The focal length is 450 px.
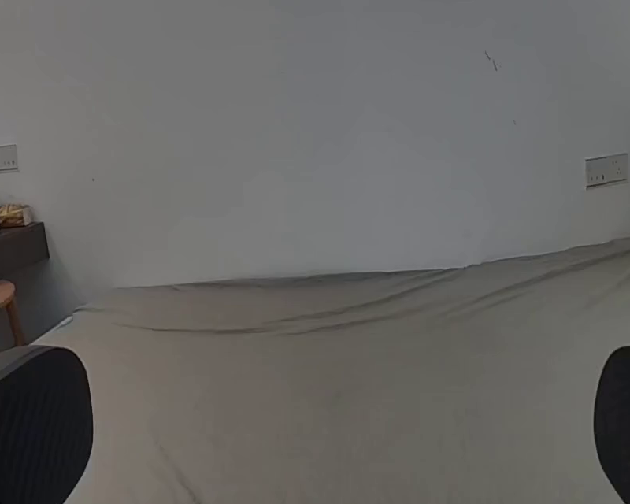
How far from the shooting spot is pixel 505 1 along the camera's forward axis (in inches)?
46.20

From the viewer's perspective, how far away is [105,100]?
1.366 meters

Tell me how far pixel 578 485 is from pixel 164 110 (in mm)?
1432

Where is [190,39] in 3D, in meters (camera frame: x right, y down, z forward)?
(-0.413, -0.662, 1.288)

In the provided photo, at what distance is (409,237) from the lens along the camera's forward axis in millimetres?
1406

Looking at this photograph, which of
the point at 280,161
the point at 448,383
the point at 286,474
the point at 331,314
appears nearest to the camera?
the point at 286,474

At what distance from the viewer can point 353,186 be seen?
1376mm

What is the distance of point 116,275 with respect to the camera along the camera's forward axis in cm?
153.7

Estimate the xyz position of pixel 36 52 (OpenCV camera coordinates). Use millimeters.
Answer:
(-1053, -664, 1336)

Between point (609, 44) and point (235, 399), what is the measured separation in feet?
5.027

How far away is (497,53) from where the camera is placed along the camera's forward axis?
122.4 centimetres

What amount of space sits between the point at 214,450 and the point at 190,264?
87.6 centimetres

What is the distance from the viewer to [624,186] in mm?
1305

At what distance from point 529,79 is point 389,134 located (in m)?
0.497

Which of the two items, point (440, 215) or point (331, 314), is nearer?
point (331, 314)

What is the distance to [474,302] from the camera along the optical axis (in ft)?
3.750

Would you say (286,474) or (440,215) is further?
(440,215)

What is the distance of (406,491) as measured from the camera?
1.908 ft

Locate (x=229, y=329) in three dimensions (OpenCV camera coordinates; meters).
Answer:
(-0.221, 0.208, 1.164)

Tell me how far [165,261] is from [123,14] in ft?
2.813

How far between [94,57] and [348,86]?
89.0cm

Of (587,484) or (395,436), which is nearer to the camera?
(587,484)

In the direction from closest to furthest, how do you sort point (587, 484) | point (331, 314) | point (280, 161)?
point (587, 484)
point (331, 314)
point (280, 161)
